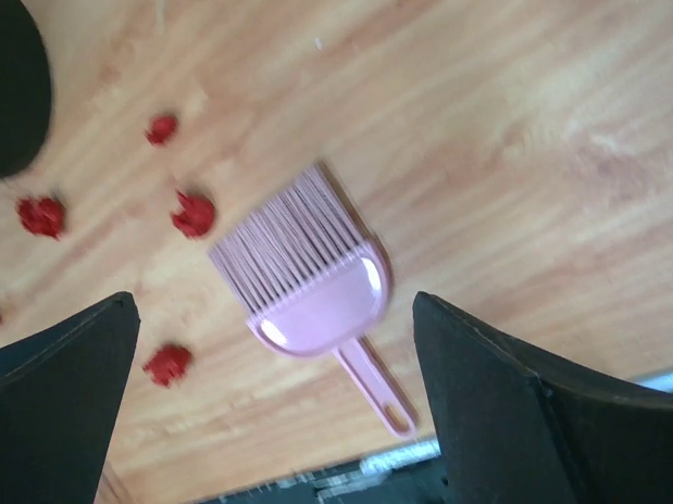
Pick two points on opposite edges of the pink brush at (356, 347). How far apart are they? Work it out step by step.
True span ≈ 19.3 cm
Opposite edges: (257, 210), (415, 429)
Span in pixels = √((415 − 257)² + (429 − 210)²) = 270 px
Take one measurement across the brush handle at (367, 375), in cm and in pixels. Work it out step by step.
True span ≈ 8.3 cm
Opposite edges: (344, 342), (410, 437)
Span in pixels = √((410 − 344)² + (437 − 342)²) = 116 px
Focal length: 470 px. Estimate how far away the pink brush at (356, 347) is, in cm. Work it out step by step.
Depth = focal length × true span / span in pixels = 470 × 19.3 / 270 = 33.6 cm
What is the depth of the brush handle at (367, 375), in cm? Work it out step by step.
Depth = focal length × true span / span in pixels = 470 × 8.3 / 116 = 33.6 cm
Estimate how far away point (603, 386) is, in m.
0.072
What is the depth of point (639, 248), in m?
0.246
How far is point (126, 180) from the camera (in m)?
0.394
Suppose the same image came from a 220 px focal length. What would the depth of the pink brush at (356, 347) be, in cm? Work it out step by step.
Depth = focal length × true span / span in pixels = 220 × 19.3 / 270 = 15.7 cm
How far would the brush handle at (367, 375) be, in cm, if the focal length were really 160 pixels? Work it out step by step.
Depth = focal length × true span / span in pixels = 160 × 8.3 / 116 = 11.4 cm
